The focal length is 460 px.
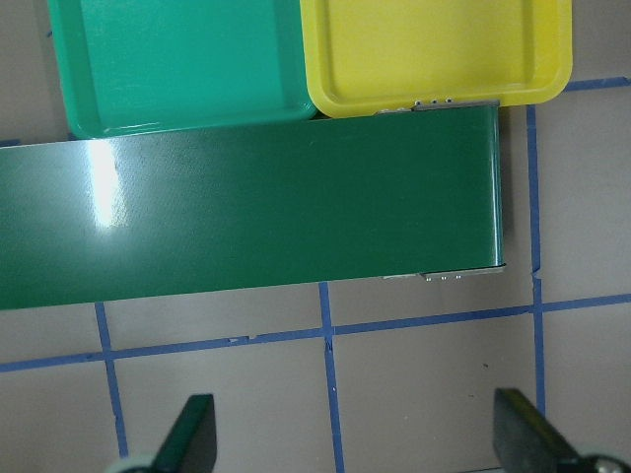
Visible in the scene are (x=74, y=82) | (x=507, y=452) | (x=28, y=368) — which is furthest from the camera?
(x=28, y=368)

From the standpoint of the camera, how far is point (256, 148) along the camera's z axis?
41.4cm

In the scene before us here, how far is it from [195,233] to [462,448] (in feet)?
1.301

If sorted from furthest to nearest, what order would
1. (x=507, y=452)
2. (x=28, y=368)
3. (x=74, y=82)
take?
(x=28, y=368), (x=74, y=82), (x=507, y=452)

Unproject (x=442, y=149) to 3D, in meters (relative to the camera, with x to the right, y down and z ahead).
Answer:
(0.114, -0.080, 0.419)

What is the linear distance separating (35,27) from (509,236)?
543 mm

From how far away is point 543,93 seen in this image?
0.455m

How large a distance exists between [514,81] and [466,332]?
0.277m

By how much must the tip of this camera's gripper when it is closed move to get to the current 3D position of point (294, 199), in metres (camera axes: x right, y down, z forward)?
(-0.033, -0.092, 0.260)

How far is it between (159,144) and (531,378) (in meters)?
0.475

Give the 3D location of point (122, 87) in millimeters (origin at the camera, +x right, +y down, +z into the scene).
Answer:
(-200, -154, 470)

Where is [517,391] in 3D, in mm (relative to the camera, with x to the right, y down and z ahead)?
(61, 48, 141)

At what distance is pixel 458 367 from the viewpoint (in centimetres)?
52.3

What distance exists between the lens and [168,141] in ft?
1.349

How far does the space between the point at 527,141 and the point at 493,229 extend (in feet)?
0.419

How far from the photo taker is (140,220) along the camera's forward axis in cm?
41.9

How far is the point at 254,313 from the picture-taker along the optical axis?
1.668 feet

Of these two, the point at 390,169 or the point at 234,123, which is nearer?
the point at 390,169

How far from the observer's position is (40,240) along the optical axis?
0.419 meters

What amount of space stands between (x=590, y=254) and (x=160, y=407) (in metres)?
0.513

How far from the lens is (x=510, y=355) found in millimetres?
523

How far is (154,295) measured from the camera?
42.6 centimetres

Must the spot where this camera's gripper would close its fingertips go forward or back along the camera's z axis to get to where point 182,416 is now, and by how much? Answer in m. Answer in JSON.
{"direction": "back", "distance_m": 0.031}

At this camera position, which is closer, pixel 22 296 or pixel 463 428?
pixel 22 296

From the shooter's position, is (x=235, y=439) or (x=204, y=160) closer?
(x=204, y=160)

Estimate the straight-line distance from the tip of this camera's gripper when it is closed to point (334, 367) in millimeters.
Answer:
370

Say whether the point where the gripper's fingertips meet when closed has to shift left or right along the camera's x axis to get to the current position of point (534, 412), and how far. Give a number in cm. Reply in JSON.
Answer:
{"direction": "right", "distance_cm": 4.9}
